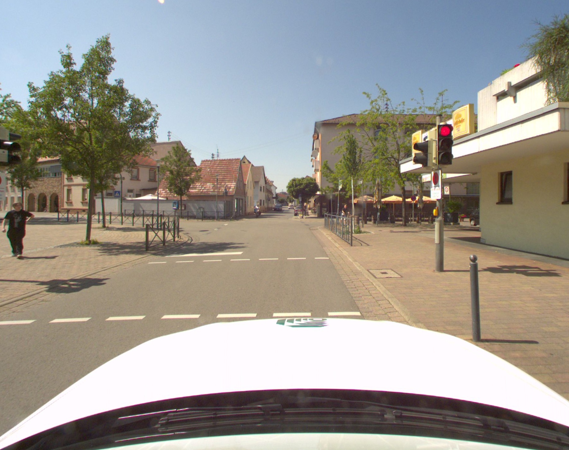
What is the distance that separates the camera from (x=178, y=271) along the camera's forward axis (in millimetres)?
7172

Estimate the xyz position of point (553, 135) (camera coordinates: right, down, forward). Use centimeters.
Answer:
(534, -176, 581)

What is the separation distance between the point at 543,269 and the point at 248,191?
4217 centimetres

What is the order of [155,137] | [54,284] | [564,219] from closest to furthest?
[54,284] < [564,219] < [155,137]

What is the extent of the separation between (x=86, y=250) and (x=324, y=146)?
109ft

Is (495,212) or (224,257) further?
(495,212)

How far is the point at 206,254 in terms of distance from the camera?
9831 millimetres

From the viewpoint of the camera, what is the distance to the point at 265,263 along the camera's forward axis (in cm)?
776

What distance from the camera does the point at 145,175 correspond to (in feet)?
154

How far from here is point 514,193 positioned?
8950mm

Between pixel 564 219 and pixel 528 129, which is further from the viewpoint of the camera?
pixel 564 219

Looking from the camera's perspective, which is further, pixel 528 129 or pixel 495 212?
pixel 495 212

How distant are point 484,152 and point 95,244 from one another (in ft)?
44.9

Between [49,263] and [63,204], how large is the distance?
142 ft

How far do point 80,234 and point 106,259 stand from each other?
9.72 m

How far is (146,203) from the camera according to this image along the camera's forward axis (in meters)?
36.8

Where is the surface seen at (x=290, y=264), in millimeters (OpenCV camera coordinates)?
(149, 932, 7616)

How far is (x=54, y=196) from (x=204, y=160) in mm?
23642

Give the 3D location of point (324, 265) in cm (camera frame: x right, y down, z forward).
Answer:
(94, 93, 736)

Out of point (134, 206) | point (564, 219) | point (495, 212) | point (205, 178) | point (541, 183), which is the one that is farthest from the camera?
point (205, 178)

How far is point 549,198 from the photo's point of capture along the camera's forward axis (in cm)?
777

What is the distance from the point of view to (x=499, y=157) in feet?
28.8

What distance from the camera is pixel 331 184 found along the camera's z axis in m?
40.0
